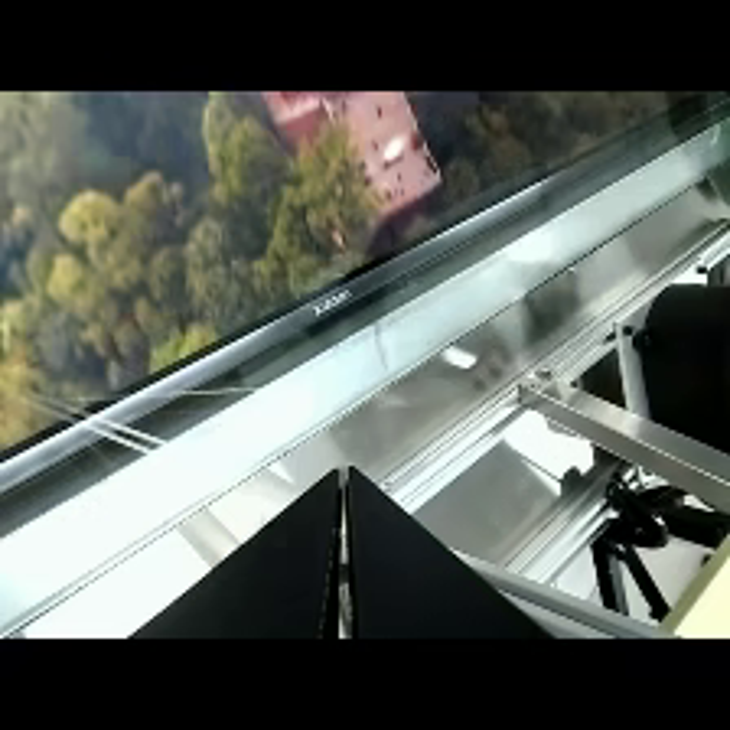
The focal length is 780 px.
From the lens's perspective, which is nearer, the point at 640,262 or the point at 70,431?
the point at 70,431

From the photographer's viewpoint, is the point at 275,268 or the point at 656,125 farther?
the point at 656,125

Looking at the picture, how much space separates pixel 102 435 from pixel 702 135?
596 millimetres

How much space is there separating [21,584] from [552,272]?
410mm

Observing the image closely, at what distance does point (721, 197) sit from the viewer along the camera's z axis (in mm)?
755

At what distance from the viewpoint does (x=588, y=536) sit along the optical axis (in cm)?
61.6

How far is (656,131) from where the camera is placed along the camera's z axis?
2.213 feet

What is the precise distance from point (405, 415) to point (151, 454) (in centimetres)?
17.5

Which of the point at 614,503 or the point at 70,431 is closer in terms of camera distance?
the point at 70,431

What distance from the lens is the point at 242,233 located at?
414 mm

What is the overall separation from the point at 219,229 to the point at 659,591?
53.0 centimetres

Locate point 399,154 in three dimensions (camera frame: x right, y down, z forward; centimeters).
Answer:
(3.6, -13.8, 48.3)

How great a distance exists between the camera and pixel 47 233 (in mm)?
345

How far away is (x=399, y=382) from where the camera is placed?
0.48 m

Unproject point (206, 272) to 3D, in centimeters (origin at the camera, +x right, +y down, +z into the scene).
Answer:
(-6.9, -5.5, 40.3)

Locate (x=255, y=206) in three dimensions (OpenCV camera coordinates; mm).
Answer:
(-45, -91, 417)

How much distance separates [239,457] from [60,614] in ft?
0.37

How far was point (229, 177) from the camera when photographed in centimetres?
40.3

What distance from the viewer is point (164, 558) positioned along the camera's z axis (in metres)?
0.39

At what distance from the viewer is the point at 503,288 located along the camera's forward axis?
1.758 feet

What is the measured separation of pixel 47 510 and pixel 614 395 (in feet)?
1.48
